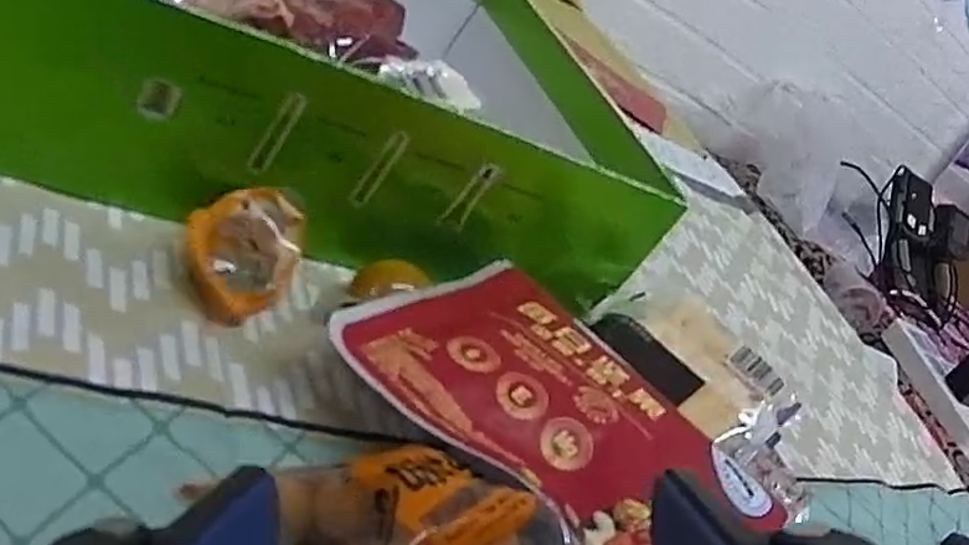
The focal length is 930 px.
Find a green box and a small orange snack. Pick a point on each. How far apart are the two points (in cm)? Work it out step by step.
Green box: at (267, 132), depth ~ 26.3 cm
Small orange snack: at (242, 250), depth ~ 25.4 cm
Difference in the image plane ~ 3.5 cm
Depth difference = 26.3 - 25.4 = 0.9 cm
Straight-line distance = sqrt(difference in the image plane**2 + depth difference**2) = sqrt(3.5**2 + 0.9**2) = 3.6 cm
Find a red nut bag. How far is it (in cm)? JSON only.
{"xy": [540, 392], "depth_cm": 25.2}
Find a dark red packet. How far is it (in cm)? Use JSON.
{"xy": [329, 8], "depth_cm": 38.3}
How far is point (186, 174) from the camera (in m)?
0.26
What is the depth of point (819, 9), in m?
1.14
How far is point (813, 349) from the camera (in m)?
0.54
